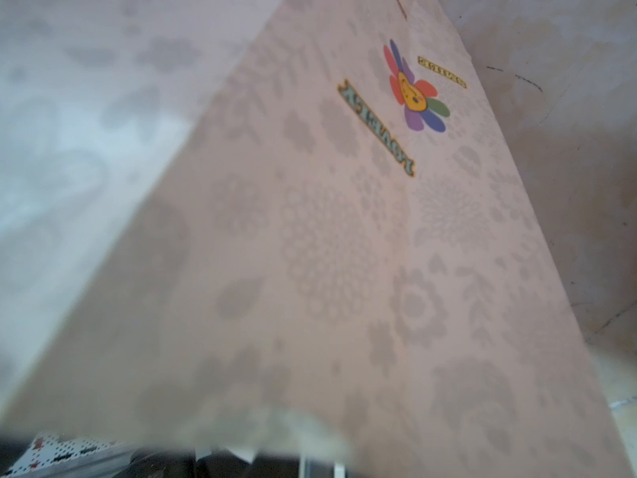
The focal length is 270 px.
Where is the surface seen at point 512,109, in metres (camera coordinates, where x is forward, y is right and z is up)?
(0.173, 0.133, 0.083)

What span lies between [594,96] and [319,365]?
206mm

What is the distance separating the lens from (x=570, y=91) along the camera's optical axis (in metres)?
0.15

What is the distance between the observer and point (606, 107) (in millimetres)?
137

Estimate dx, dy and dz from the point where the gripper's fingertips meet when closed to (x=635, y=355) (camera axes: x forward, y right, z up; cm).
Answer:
(2.3, 14.6, -0.3)

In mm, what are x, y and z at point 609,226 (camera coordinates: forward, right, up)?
(130, 152, 6)

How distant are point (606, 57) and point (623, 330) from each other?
14.0 centimetres

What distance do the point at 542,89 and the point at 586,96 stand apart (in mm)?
24

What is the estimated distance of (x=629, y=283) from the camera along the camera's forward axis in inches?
4.81

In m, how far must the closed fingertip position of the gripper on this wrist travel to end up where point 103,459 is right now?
0.68

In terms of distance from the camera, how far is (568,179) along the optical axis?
145 mm

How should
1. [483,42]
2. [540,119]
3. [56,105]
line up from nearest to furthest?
[56,105]
[540,119]
[483,42]

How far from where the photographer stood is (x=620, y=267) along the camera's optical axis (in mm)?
125

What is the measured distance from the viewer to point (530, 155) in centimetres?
16.1

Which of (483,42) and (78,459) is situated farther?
(78,459)

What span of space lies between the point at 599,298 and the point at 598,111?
0.10 metres

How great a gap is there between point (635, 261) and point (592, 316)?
1.26 inches

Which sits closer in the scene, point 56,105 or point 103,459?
point 56,105

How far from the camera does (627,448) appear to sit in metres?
0.12

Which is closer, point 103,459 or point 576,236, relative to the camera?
point 576,236

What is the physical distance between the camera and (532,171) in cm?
16.0

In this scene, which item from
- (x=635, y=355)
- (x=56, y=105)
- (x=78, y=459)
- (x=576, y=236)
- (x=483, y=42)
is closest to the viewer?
(x=56, y=105)

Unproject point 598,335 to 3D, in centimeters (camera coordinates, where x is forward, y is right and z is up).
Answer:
(12.8, 14.3, -4.6)

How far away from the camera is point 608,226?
130 millimetres

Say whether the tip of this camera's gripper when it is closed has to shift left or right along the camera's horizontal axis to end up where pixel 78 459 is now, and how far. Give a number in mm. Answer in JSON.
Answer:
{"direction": "left", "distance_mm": 430}

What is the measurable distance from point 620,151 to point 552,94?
0.05 metres

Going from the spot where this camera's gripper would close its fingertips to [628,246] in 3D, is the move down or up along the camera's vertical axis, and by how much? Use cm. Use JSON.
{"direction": "up", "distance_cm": 4.5}
